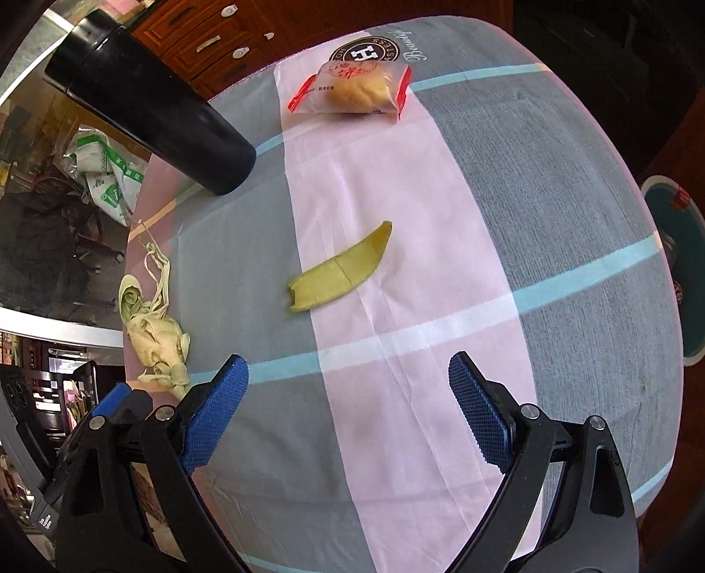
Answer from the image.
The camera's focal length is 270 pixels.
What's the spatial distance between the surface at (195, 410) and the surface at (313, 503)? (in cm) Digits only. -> 15.0
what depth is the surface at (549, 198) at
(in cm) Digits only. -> 14.7
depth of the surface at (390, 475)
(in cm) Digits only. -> 14.3
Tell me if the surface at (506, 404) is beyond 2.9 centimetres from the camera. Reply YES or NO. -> YES.
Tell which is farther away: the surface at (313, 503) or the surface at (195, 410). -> surface at (313, 503)
